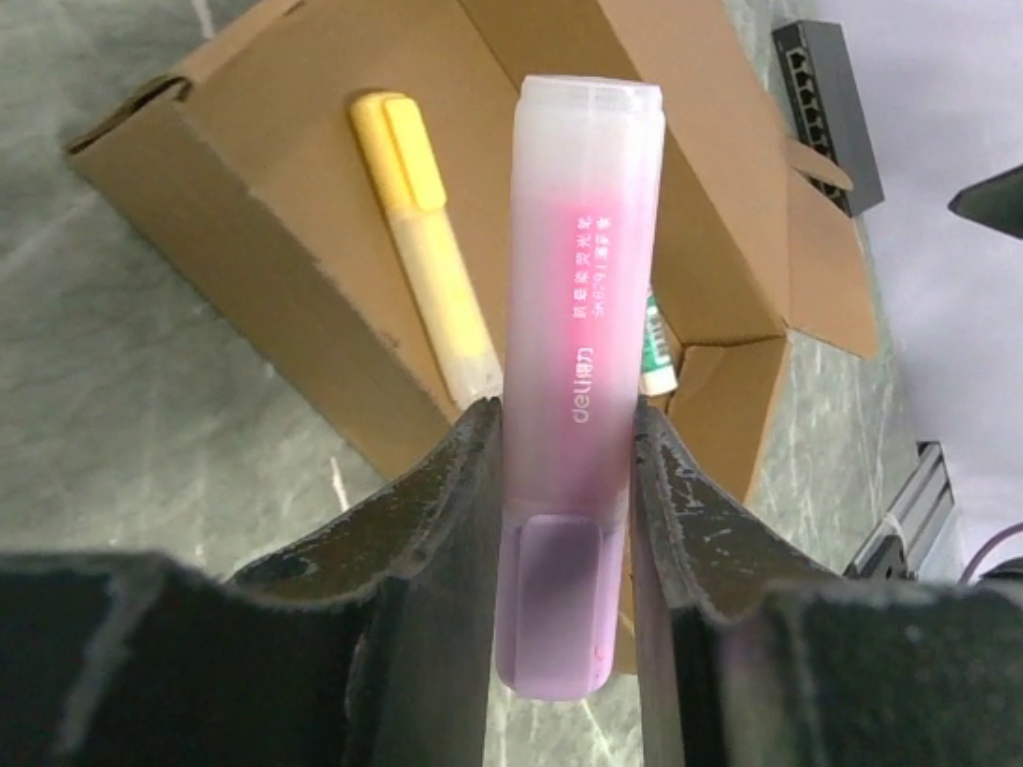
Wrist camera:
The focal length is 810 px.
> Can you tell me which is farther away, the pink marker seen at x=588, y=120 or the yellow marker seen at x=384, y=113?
the yellow marker
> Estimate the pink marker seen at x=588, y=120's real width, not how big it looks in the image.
0.022 meters
